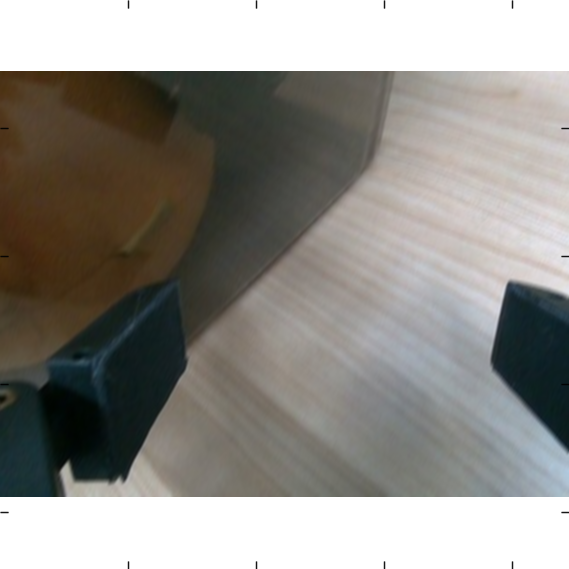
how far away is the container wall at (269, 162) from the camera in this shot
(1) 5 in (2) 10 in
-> (1)
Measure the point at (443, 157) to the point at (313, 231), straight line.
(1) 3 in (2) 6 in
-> (1)
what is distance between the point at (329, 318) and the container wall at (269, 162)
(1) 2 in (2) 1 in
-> (1)
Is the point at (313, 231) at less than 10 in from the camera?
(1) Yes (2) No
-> (1)
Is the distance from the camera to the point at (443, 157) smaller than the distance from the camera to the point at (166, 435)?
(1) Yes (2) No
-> (2)
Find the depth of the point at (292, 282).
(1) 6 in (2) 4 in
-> (1)
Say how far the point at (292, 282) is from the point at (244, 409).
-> 2 in.
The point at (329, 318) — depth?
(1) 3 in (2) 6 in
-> (2)
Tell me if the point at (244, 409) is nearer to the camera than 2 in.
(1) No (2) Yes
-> (1)
